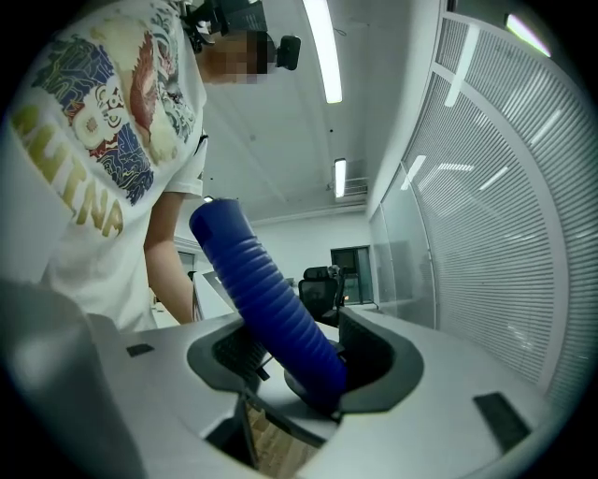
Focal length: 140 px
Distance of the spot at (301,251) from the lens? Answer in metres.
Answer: approx. 4.54 meters
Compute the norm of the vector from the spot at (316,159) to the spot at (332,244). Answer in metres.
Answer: approx. 2.54 meters
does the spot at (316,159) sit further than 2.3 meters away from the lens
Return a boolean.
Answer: true
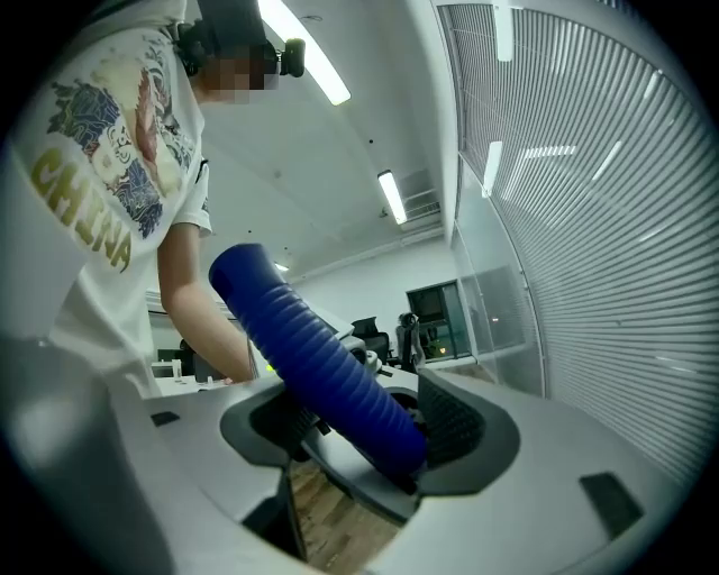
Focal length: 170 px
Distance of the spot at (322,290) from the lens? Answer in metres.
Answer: approx. 4.93 meters
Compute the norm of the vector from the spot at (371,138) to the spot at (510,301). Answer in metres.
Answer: approx. 2.93 meters
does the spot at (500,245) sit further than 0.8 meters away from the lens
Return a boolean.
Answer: true
